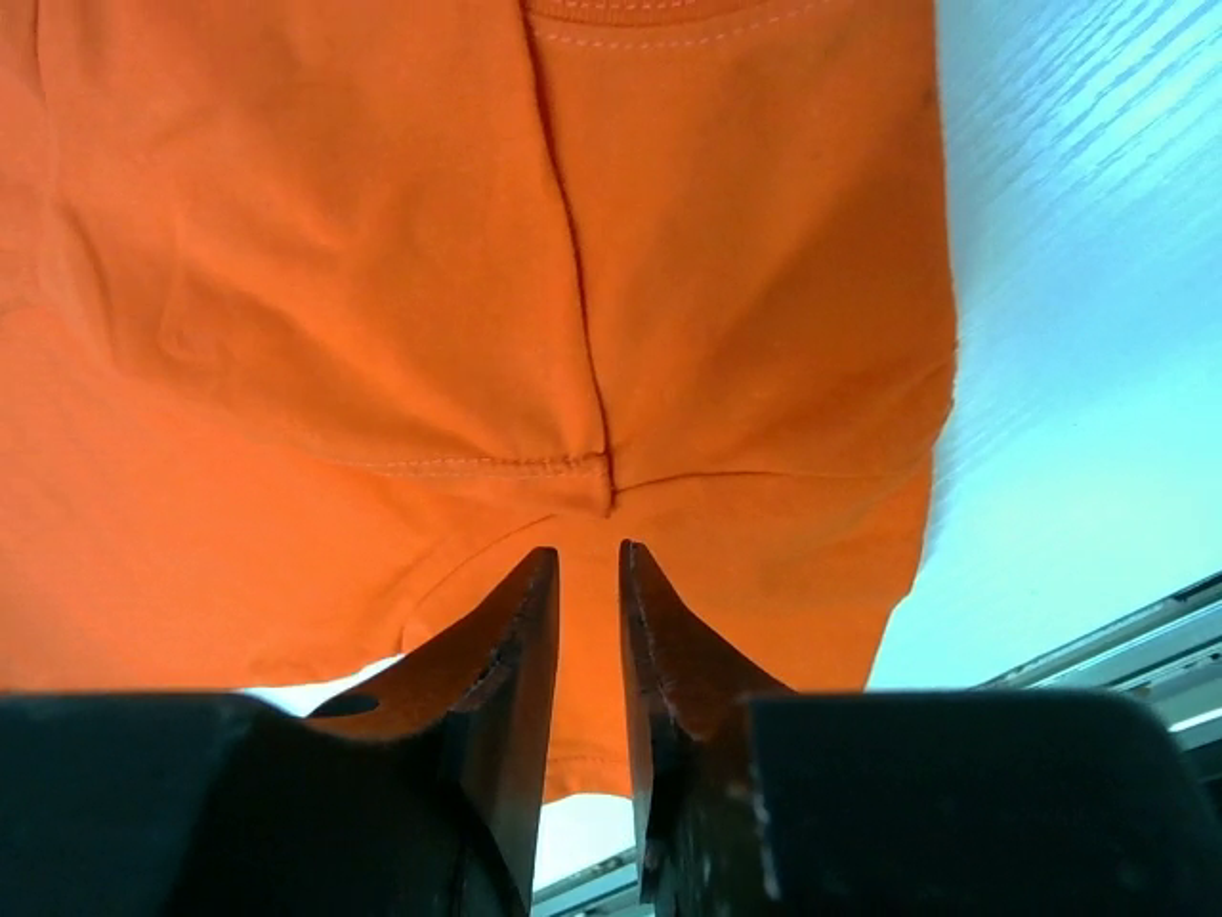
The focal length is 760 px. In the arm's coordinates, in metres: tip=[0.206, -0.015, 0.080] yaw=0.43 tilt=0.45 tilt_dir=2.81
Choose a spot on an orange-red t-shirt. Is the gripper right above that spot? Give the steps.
Orange-red t-shirt: pixel (392, 295)
Where the gripper would land: (663, 429)
Offset right in the picture ~ -0.072 m
Offset up in the picture ~ 0.030 m
Picture right, in the arm's axes = (cos(yaw), sin(yaw)) = (cos(0.43), sin(0.43)) = (0.909, 0.417)
Picture up, in the arm's axes = (-sin(yaw), cos(yaw)) = (-0.417, 0.909)
Move = offset right * picture right + offset up * picture up = -0.072 * (0.909, 0.417) + 0.030 * (-0.417, 0.909) = (-0.078, -0.003) m
New position = tip + move = (0.206, -0.015) + (-0.078, -0.003) = (0.128, -0.018) m
Distance to move = sqrt((-0.078)**2 + (-0.003)**2) = 0.078 m
Lined up (within 0.02 m)? 0.078 >= 0.02, so no
